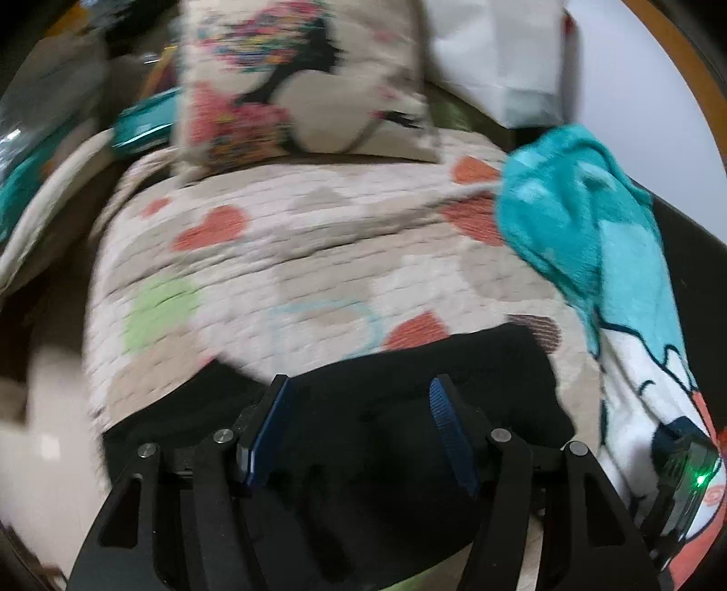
[request] Distance of the bed at (318, 253) from the lens, in centimeters?
[reply] 27.0 centimeters.
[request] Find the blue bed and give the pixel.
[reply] I can't see the blue bed here.
